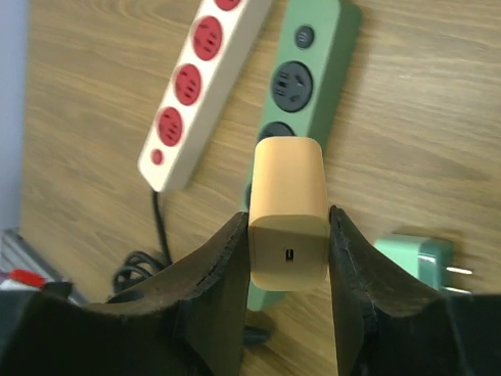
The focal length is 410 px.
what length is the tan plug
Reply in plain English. It measures roughly 5.6 centimeters.
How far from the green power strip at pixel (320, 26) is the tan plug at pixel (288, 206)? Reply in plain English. About 17.6 centimeters.
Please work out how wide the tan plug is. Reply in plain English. Something like 2.5 centimeters.
